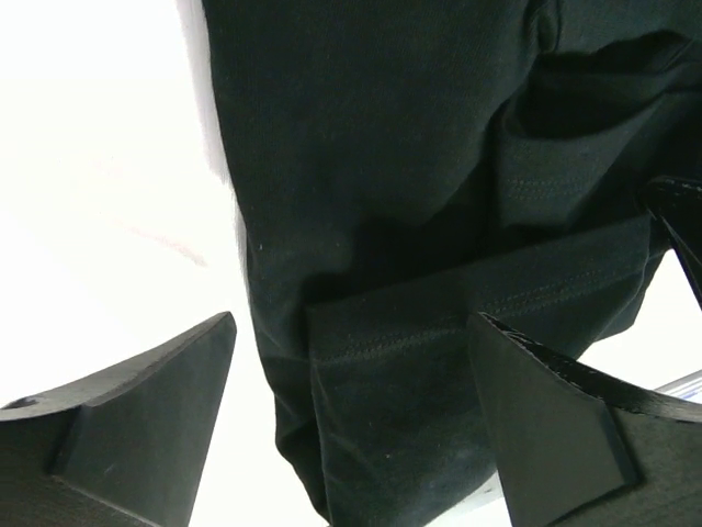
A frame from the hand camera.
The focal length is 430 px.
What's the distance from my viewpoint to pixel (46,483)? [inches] About 2.4 inches from the camera.
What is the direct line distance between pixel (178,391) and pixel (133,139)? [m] About 0.065 meters, straight-line.
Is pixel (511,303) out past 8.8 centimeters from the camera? Yep.
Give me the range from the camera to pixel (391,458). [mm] About 165 millimeters from the camera.
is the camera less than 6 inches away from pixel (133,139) Yep.
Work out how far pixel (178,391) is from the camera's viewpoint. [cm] Somewhere near 10.3 centimeters.
